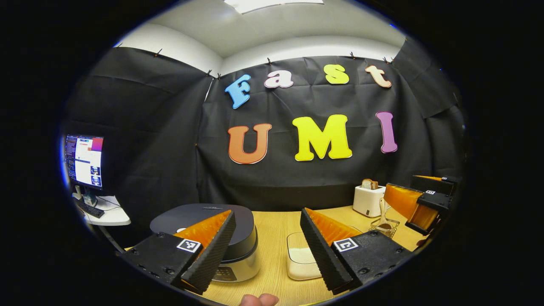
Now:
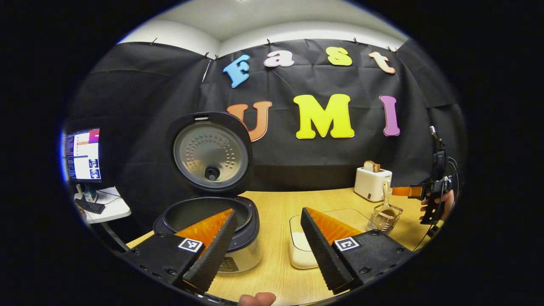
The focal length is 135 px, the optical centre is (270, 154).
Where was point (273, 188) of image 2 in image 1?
[272, 208]
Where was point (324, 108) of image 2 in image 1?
[322, 129]
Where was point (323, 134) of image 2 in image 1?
[321, 156]
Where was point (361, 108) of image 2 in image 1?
[359, 127]
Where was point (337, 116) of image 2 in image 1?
[335, 137]
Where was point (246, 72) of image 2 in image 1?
[247, 92]
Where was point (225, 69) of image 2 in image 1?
[227, 89]
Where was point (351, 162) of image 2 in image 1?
[349, 182]
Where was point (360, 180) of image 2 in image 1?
[359, 198]
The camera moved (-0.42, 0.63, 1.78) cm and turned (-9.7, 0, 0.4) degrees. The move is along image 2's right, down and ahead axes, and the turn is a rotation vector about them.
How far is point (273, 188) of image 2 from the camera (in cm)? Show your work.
Match in image 1: (272, 208)
Lens distortion: too large to triangulate
Estimated depth: about 79.5 cm
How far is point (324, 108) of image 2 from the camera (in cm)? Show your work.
Match in image 1: (322, 129)
Lens distortion: too large to triangulate
Estimated depth: about 66.9 cm
